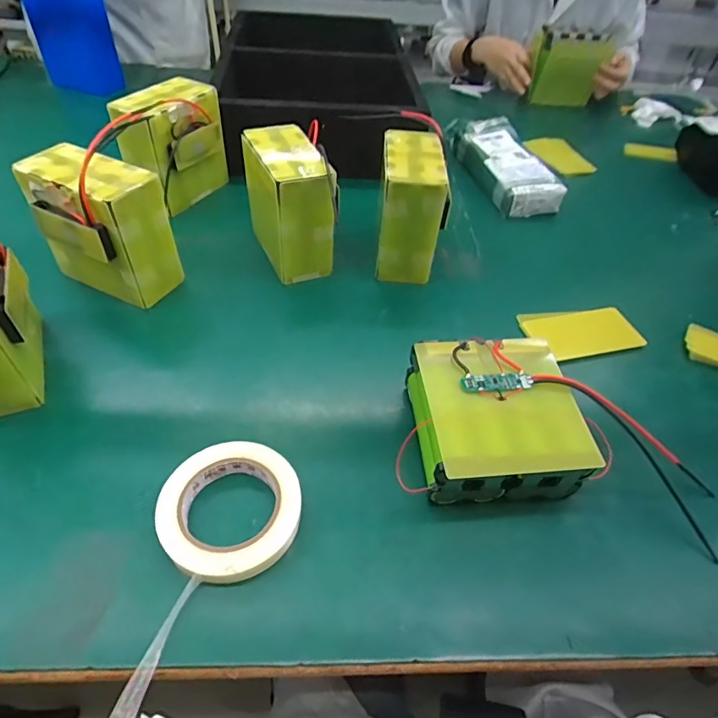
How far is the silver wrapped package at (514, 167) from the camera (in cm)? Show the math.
Opposite edges: (459, 120), (543, 215)
Actual span ≈ 22.8 cm
Apparent span = sqrt((543 - 459)^2 + (215 - 120)^2) = 127 px
Focal length ≈ 480 px
Depth = focal length * actual span / apparent span = 480 * 22.8 / 127 = 86.2 cm
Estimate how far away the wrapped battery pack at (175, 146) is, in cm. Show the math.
Opposite edges: (153, 84), (193, 205)
Actual span ≈ 19.2 cm
Apparent span = sqrt((193 - 153)^2 + (205 - 84)^2) = 127 px
Depth = focal length * actual span / apparent span = 480 * 19.2 / 127 = 72.6 cm
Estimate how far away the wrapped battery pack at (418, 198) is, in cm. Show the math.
Opposite edges: (419, 131), (410, 283)
Actual span ≈ 20.5 cm
Apparent span = sqrt((419 - 410)^2 + (283 - 131)^2) = 152 px
Depth = focal length * actual span / apparent span = 480 * 20.5 / 152 = 64.7 cm
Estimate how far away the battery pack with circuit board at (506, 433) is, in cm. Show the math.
Opposite edges: (419, 449), (600, 449)
Actual span ≈ 17.1 cm
Apparent span = 600 - 419 = 181 px
Depth = focal length * actual span / apparent span = 480 * 17.1 / 181 = 45.3 cm
